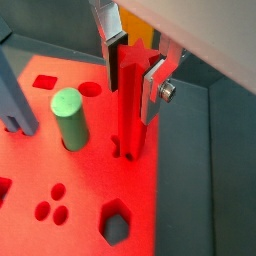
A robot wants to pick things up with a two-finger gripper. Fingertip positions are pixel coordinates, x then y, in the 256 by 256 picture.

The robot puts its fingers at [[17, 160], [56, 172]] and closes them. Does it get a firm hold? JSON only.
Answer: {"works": false, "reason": "misses"}

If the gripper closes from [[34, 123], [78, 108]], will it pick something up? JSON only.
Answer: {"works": false, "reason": "finger_hits_object"}

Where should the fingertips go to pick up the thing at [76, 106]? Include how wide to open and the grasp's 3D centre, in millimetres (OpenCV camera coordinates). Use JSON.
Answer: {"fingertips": [[49, 134], [94, 115]], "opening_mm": 55, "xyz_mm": [-64, -3, 191]}

